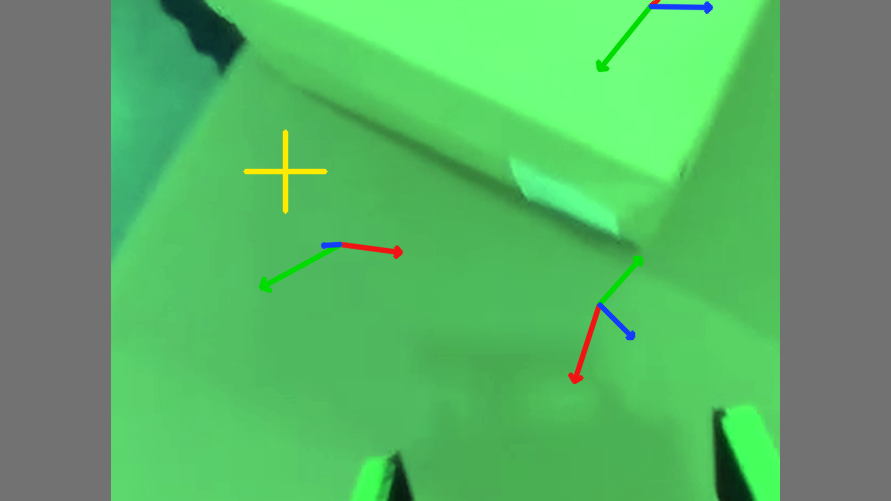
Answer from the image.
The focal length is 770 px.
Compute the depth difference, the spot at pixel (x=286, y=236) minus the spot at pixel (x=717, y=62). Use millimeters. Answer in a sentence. The camera's distance to the spot at pixel (x=286, y=236) is greater than its distance to the spot at pixel (x=717, y=62) by 138 millimeters.
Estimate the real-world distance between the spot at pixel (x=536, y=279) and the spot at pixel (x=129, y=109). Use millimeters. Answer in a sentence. The actual distance between the spot at pixel (x=536, y=279) and the spot at pixel (x=129, y=109) is close to 1318 millimeters.
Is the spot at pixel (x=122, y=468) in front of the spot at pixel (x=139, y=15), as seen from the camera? yes
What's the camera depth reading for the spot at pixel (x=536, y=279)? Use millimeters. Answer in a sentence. The spot at pixel (x=536, y=279) lies at roughly 381 millimeters from the camera.
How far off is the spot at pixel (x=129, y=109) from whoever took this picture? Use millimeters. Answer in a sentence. The spot at pixel (x=129, y=109) appears at a camera distance of 1464 millimeters.
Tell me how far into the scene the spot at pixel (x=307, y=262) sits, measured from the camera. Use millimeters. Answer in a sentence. The depth of the spot at pixel (x=307, y=262) is 400 millimeters.
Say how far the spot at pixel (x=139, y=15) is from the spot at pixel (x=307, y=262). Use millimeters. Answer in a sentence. Taking depth into account, the spot at pixel (x=139, y=15) and the spot at pixel (x=307, y=262) are 1341 millimeters apart.
